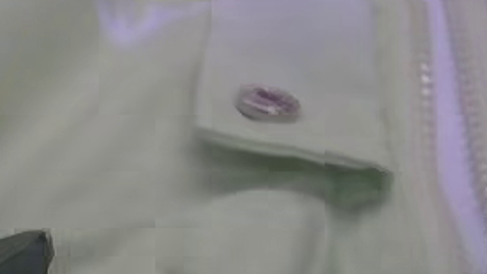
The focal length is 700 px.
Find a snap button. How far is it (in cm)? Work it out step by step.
Pixel: (265, 101)
Edges: (235, 105), (299, 105)
Apparent size = 299 − 235 = 64 px
Actual size ≈ 1.2 cm
Depth = focal length × actual size / apparent size = 700 × 1.2 / 64 = 13.1 cm
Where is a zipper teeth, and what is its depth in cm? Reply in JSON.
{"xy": [477, 129], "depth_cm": 13.2}
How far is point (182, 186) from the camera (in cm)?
12.3
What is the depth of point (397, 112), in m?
0.13
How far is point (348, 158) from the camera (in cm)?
12.1
